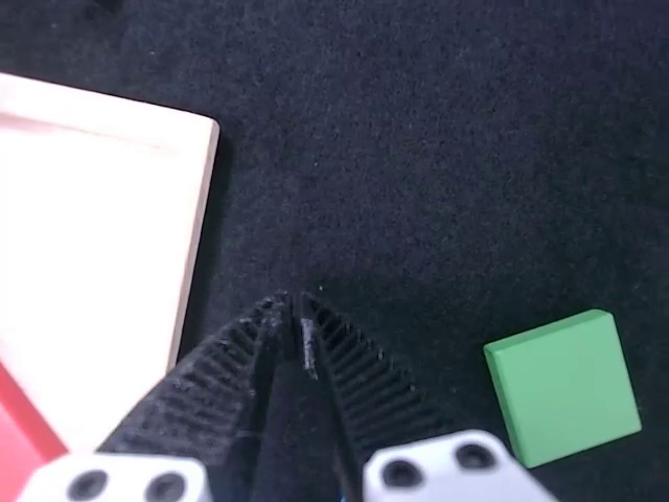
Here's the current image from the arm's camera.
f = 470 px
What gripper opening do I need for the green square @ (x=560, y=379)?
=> About 3.6 centimeters.
